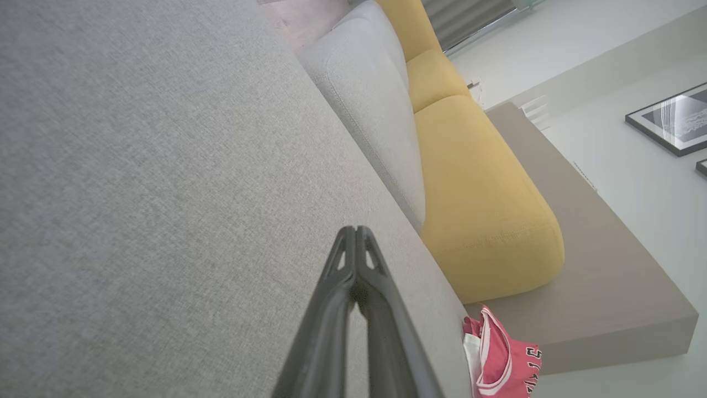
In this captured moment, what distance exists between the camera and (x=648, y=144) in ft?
4.21

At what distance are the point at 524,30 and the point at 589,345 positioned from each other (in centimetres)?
281.9

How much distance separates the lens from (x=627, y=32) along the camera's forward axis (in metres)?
1.54

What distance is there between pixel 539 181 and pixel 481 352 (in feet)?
3.18

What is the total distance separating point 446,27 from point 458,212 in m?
3.25

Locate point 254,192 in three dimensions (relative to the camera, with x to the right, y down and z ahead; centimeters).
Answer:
(-7.5, -1.4, 20.3)

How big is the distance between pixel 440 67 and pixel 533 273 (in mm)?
1697

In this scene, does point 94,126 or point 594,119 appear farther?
point 594,119

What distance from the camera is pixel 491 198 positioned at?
0.84m

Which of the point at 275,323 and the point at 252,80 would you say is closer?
the point at 275,323

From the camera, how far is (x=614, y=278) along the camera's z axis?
30.55 inches

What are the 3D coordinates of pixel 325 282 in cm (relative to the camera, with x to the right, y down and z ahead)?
(-0.8, 2.0, 7.7)

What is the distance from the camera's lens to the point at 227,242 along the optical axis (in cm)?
17.1

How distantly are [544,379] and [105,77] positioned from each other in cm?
115.6

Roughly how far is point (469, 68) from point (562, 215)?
2.04 m

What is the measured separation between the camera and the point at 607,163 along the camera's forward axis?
135.2 cm

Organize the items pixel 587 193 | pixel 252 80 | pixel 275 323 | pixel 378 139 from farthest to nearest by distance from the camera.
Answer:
1. pixel 587 193
2. pixel 378 139
3. pixel 252 80
4. pixel 275 323

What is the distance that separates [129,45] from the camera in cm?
16.1

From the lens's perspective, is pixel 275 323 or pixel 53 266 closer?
pixel 53 266

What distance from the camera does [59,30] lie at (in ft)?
0.43

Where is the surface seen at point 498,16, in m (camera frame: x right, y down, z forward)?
(1.667, -2.244, 3.013)

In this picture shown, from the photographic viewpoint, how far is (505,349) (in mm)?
522

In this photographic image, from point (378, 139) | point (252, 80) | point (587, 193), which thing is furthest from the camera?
point (587, 193)
